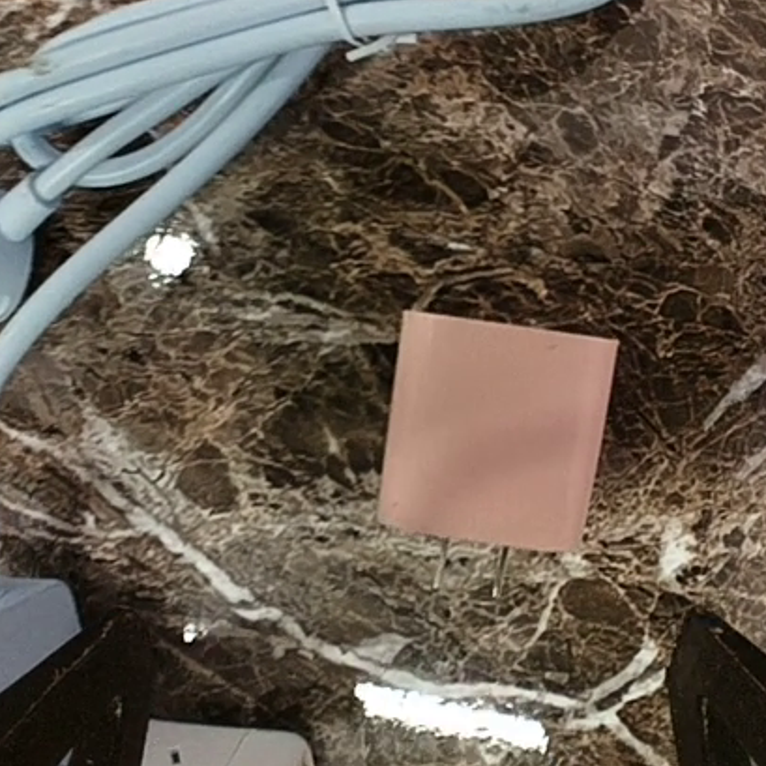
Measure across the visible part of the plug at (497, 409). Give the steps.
Physical size ≈ 4.1 cm
Edges: (477, 542), (510, 325)
Size in pixels = √((510 - 477)² + (542 - 325)²) = 219 px
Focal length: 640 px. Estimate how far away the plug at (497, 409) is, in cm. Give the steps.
Distance from the camera = focal length · physical size / size in pixels = 640 · 4.1 / 219 = 12.0 cm
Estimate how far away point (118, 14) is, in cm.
11.4
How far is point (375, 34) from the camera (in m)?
0.120
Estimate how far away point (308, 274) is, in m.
0.146
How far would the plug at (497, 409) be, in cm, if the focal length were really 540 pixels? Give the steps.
Distance from the camera = focal length · physical size / size in pixels = 540 · 4.1 / 219 = 10.1 cm
